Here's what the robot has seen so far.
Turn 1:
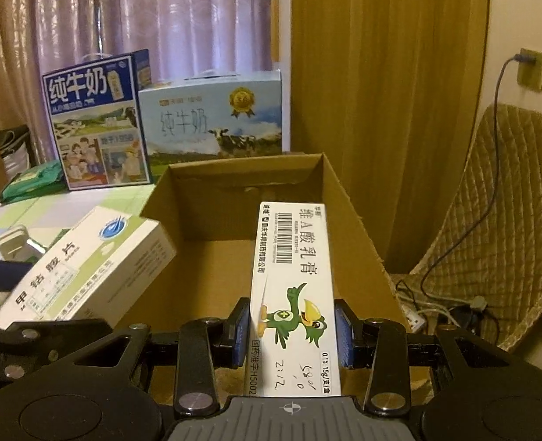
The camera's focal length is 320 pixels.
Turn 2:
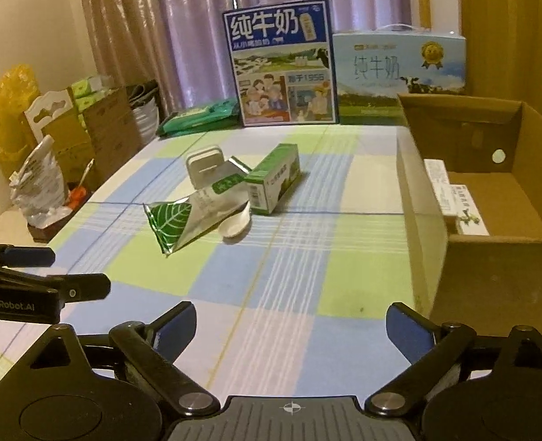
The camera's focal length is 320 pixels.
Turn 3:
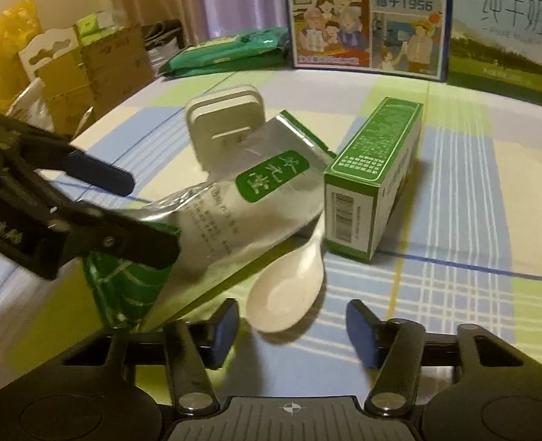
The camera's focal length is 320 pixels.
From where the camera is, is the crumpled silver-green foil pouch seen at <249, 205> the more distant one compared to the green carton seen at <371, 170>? Yes.
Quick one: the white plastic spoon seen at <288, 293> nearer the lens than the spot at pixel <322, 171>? Yes.
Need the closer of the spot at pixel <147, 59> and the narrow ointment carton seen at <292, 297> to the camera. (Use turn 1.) narrow ointment carton seen at <292, 297>
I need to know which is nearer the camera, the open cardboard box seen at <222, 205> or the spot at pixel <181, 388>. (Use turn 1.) spot at pixel <181, 388>
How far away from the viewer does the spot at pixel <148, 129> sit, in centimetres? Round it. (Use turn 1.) 59
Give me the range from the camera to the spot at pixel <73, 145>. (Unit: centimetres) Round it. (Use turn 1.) 60
